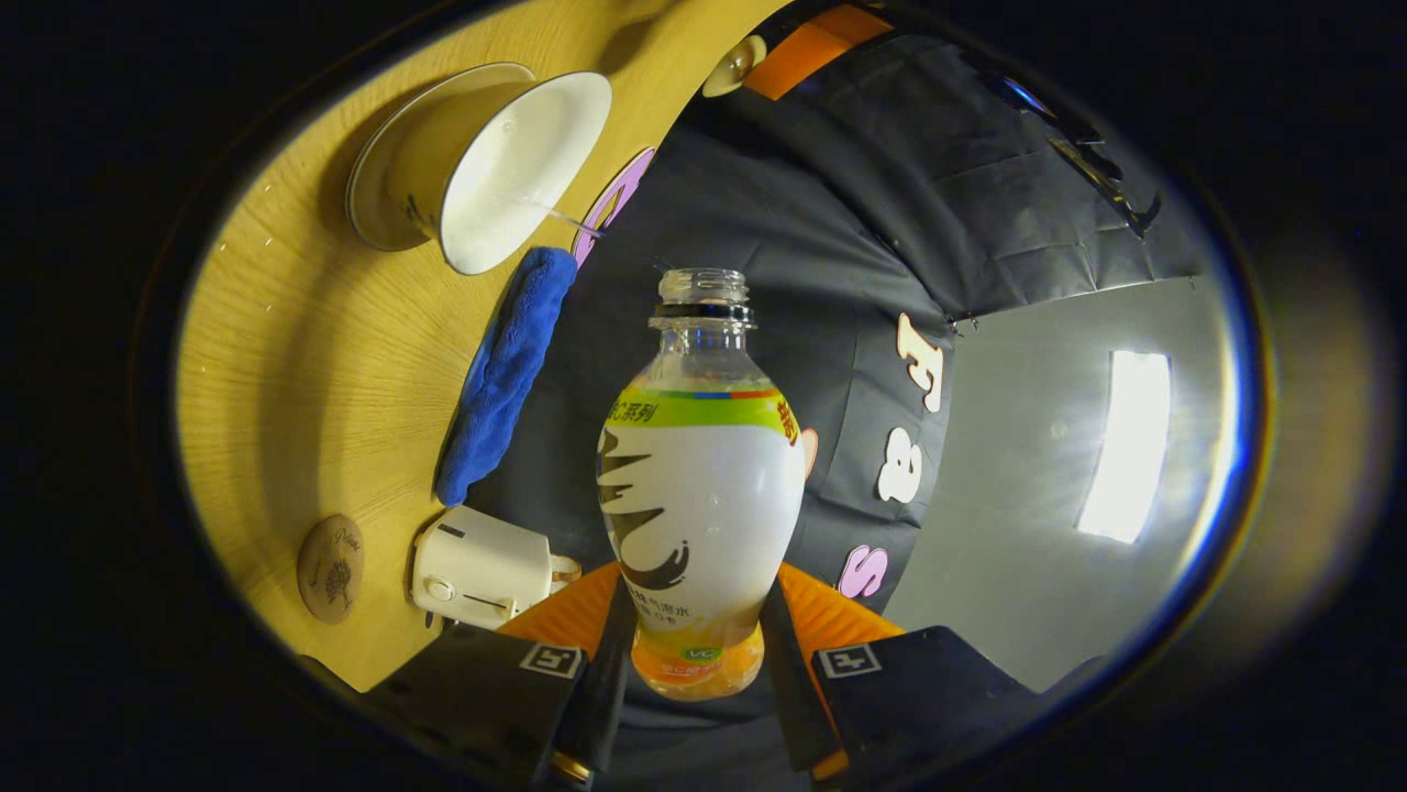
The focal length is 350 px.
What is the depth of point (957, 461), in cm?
156.8
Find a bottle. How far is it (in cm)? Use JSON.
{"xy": [700, 454], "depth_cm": 7.6}
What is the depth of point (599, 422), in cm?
63.6
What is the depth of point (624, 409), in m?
0.085
